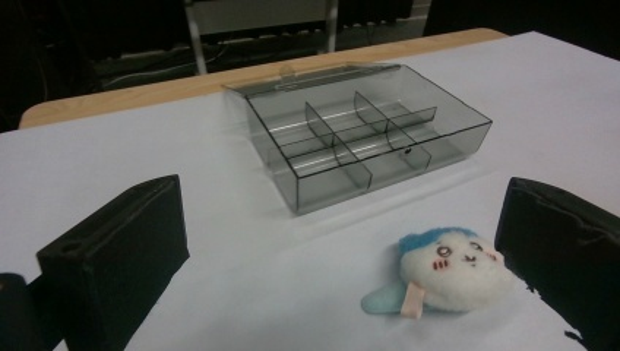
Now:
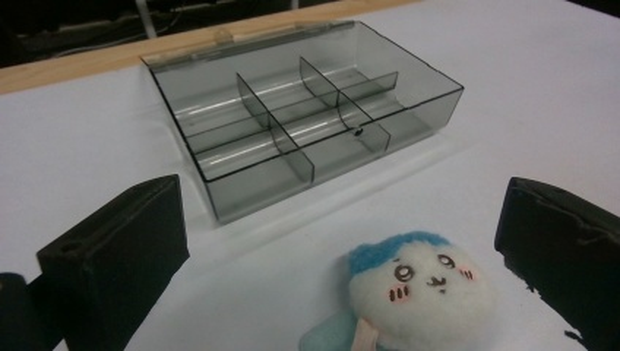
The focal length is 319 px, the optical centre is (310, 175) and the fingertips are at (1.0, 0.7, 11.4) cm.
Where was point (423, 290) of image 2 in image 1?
[458, 263]
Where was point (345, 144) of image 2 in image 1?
[396, 159]
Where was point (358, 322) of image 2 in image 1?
[409, 286]
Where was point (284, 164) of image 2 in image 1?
[343, 174]
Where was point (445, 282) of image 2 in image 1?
[475, 260]
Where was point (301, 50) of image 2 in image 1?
[357, 86]
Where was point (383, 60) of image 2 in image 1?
[424, 97]
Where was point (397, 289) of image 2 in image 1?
[438, 262]
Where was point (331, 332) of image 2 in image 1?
[386, 294]
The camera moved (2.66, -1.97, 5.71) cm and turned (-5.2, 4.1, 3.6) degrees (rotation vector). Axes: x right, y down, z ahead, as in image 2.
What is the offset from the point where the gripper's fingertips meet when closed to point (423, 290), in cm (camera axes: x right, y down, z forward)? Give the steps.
In image 1: (458, 263)
Lens distortion: small
Without the rotation = (458, 263) rotated by (5.2, -4.1, -3.6) degrees = (433, 222)
Parallax in y = 222 - 290 = -68 px
Pixels from centre = 222 - 175 = 47 px
Depth = (focal length × move down - pixels from centre × move ahead) / parallax = (319 × (-1.97) - 47 × 5.71) / (-68) = (-628.43 - 268.37) / (-68) = -896.8 / (-68) = 13.2 cm
Right of the camera = (x - centre x) × depth / focal length = (423 - 310) × 13.2 / 319 = 4.7 cm
Down from the camera = (y - centre y) × depth / focal length = (290 - 175) × 13.2 / 319 = 4.8 cm
From the fingertips = (right, down, depth) - fingertips = (4.7, 4.8, 13.2) - (1.0, 0.7, 11.4) = (3.7, 4.1, 1.8) cm
Between the fingers? no
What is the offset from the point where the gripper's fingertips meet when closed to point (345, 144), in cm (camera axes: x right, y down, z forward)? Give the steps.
In image 1: (396, 159)
Lens distortion: small
Without the rotation = (396, 159) rotated by (5.2, -4.1, -3.6) degrees = (371, 126)
Parallax in x = 371 - 345 = 26 px
Pixels from centre = 371 - 310 = 61 px
Depth = (focal length × move right - pixels from centre × move ahead) / parallax = (319 × 2.66 - 61 × 5.71) / 26 = (848.54 - 348.31) / 26 = 500.23 / 26 = 19.2 cm
Right of the camera = (x - centre x) × depth / focal length = (345 - 310) × 19.2 / 319 = 2.1 cm
Down from the camera = (y - centre y) × depth / focal length = (144 - 175) × 19.2 / 319 = -1.9 cm
From the fingertips = (right, down, depth) - fingertips = (2.1, -1.9, 19.2) - (1.0, 0.7, 11.4) = (1.1, -2.6, 7.8) cm
Between the fingers? no
